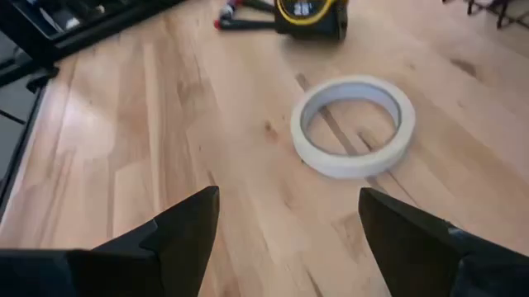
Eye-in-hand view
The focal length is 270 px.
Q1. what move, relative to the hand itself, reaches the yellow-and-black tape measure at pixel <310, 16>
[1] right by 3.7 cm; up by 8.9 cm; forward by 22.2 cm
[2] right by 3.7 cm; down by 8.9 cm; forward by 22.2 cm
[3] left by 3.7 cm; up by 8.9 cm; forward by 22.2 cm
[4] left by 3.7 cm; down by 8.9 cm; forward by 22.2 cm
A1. 1

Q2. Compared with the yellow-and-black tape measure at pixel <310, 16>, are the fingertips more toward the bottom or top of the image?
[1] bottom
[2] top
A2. 1

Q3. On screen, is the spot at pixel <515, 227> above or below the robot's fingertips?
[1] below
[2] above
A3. 1

